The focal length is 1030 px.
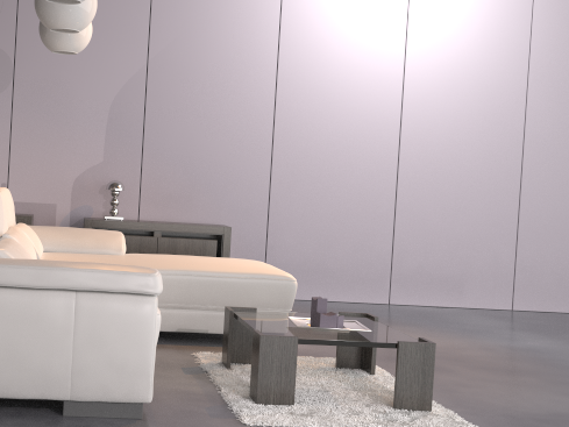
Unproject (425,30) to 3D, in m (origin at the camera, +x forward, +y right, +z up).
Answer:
(8.20, 1.08, 1.42)

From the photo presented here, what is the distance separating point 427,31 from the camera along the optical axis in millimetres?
8205

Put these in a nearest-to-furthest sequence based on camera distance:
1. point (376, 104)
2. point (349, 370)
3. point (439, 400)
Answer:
point (439, 400) → point (349, 370) → point (376, 104)

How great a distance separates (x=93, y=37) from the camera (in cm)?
767

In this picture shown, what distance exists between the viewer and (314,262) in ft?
26.5

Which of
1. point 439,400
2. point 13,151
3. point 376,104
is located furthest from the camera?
point 376,104

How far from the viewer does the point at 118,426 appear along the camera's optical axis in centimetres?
351

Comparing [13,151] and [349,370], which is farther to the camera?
[13,151]

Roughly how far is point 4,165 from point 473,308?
382cm

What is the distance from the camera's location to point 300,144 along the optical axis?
8029 mm

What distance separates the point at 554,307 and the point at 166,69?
3.61 metres

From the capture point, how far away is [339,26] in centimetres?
806

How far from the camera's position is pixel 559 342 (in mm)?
6660

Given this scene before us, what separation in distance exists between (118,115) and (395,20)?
228 centimetres

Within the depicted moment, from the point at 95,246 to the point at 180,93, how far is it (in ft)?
7.18

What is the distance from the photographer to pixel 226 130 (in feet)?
25.9

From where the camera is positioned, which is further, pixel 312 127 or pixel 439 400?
pixel 312 127

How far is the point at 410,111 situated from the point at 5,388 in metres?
5.26

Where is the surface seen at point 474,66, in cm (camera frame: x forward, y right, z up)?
(829, 147, 115)

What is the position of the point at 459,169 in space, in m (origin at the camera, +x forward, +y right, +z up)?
(8.29, 1.35, 0.35)

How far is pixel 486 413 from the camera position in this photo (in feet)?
14.0

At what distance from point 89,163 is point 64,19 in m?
2.94
